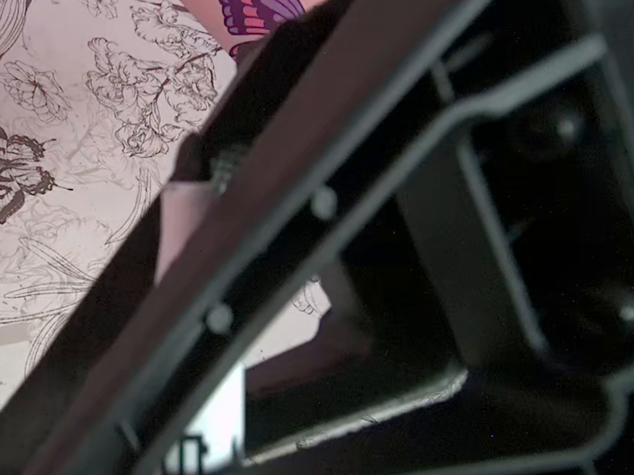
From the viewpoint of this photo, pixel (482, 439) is 0.072m away.
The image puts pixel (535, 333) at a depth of 0.072m.
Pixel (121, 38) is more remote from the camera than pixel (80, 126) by 0.102m.
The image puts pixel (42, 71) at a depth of 0.385m.
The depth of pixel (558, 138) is 0.061m.
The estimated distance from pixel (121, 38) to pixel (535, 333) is 0.512m.
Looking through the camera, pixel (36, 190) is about 0.322m away.
